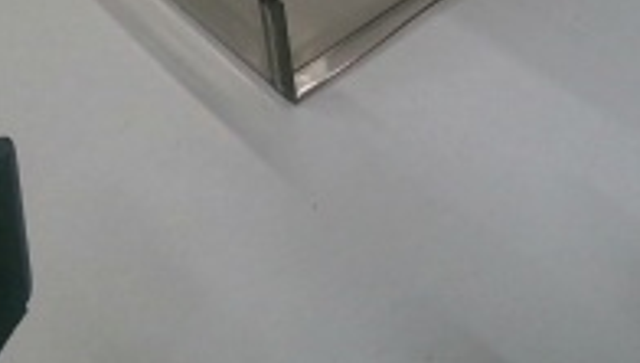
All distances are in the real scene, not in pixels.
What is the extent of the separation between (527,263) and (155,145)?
0.267ft

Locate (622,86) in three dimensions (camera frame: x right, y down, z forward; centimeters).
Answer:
(6.9, -2.2, 16.4)

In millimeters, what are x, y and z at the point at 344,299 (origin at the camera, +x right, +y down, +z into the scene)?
(4, 21, 135)

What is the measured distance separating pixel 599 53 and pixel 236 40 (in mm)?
87

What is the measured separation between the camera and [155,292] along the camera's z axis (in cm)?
13.6

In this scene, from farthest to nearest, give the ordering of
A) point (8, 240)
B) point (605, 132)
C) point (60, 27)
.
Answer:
point (60, 27) → point (605, 132) → point (8, 240)

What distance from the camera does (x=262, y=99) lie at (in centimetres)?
16.4

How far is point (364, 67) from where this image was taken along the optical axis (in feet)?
0.555

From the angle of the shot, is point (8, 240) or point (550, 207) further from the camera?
point (550, 207)

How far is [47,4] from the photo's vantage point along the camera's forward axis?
7.26 inches

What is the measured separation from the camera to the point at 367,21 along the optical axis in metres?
0.172

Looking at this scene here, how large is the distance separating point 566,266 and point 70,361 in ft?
0.305

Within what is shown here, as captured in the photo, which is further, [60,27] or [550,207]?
[60,27]

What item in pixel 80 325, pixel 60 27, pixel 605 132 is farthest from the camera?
pixel 60 27

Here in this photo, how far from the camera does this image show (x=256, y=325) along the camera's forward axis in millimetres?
132

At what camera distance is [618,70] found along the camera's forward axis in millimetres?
167

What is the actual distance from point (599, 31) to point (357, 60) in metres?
0.061

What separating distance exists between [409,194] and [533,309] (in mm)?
32

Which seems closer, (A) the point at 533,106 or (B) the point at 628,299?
(B) the point at 628,299

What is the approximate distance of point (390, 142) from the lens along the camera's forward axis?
15.6cm

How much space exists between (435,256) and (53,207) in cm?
7.9

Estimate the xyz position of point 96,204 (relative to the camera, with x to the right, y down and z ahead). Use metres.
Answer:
(-0.047, 0.005, 0.147)

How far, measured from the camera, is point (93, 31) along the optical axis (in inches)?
7.02
